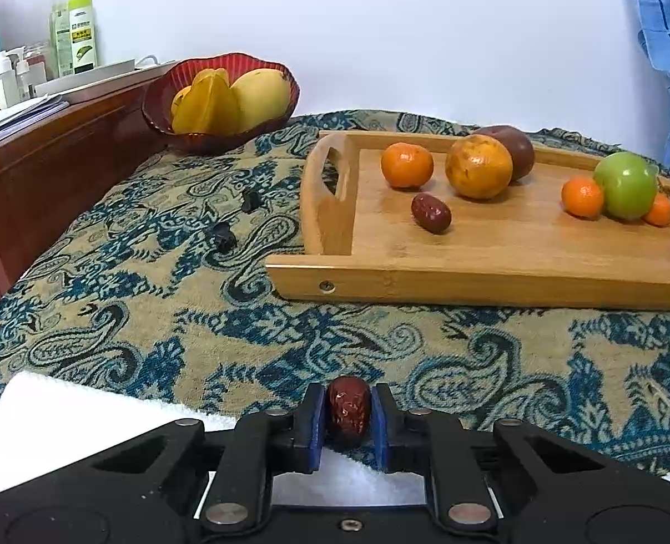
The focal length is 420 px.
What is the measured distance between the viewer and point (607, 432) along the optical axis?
15.5 centimetres

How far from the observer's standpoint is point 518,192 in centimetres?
33.1

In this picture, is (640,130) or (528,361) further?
(640,130)

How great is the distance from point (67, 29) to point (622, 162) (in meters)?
0.810

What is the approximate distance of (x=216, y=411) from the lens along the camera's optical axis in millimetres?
174

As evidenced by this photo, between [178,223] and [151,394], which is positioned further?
[178,223]

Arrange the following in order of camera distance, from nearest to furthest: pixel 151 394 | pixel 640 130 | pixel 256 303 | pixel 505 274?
pixel 151 394
pixel 505 274
pixel 256 303
pixel 640 130

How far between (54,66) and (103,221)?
49.2cm

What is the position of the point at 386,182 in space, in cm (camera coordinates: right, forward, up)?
(4.2, 34.1, 7.5)

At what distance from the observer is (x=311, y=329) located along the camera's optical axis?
8.32 inches

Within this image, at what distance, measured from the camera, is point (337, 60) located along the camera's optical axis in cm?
67.3

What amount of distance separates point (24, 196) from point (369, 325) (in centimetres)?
37.0

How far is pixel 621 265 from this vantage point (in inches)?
9.43

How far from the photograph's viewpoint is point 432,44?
64.2 centimetres

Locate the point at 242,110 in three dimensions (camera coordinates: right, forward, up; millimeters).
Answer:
(-114, 476, 200)

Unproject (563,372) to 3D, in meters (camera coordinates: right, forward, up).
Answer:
(0.116, 0.184, -0.050)

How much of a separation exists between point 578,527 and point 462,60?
2.495 feet

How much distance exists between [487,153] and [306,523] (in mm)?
290

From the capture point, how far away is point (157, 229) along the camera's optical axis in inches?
12.12

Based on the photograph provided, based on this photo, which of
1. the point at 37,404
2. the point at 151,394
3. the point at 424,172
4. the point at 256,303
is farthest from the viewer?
the point at 424,172

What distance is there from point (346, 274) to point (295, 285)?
0.091 feet

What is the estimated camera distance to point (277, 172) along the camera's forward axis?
0.371 metres

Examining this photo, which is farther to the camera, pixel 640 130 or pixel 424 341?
pixel 640 130
